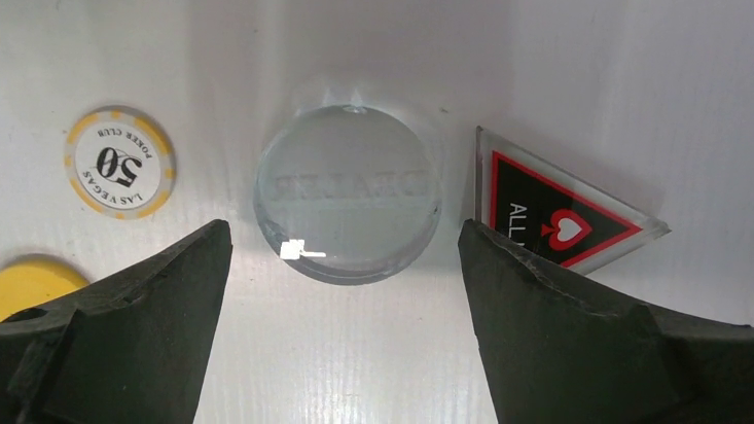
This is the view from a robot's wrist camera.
How far left/right must the TCP travel to sit in line with the plain yellow button?
0.120 m to the left
Horizontally speaking, is the yellow-edged white poker chip at [117, 148] right of the tool tip? (Y/N)
N
What is the distance between the camera and the plain yellow button?
0.169 m
At what distance from the camera does the yellow-edged white poker chip at [117, 148] appear?
0.157 m
